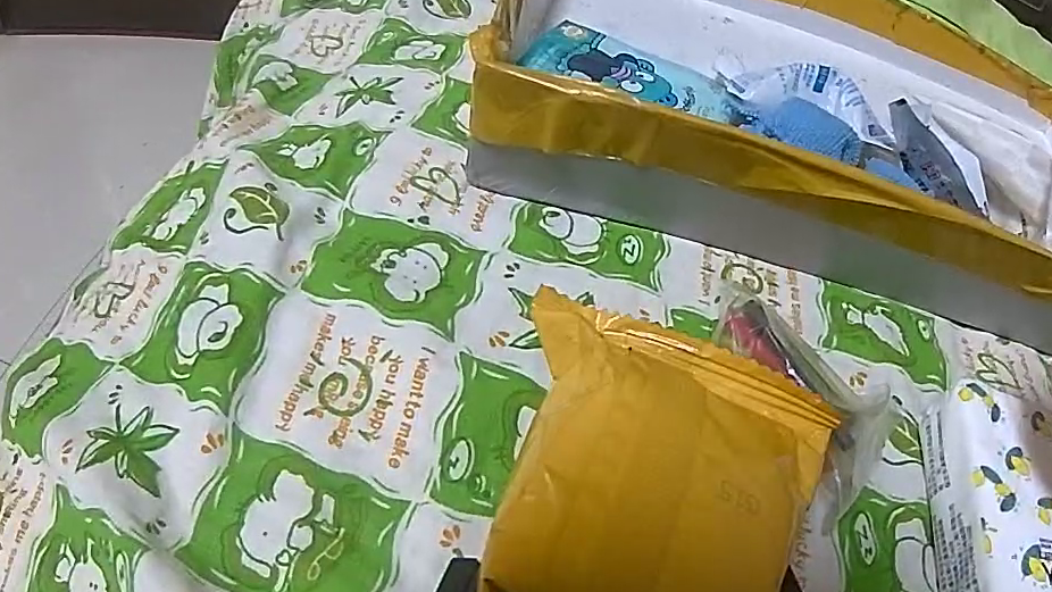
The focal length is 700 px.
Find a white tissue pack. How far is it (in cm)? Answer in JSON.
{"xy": [1017, 533], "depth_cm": 14.7}
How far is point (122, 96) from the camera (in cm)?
92.9
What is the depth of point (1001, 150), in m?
0.232
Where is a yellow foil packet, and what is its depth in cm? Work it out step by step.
Location: (644, 528)
Opposite edges: (503, 495), (790, 549)
Size in the image = √((790 - 503)² + (549 - 495)²) = 292 px
Actual size ≈ 4.6 cm
Depth = focal length · actual size / size in the image = 700 · 4.6 / 292 = 11.0 cm
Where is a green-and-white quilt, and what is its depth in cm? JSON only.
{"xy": [240, 461], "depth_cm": 13.7}
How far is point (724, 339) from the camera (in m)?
0.182
